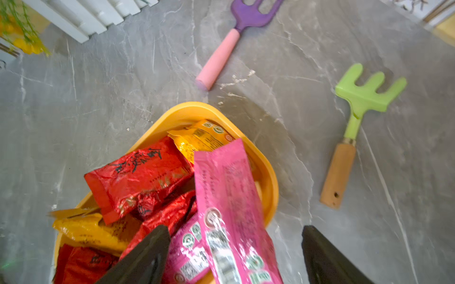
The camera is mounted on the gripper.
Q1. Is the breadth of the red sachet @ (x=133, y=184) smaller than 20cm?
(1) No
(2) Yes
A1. 2

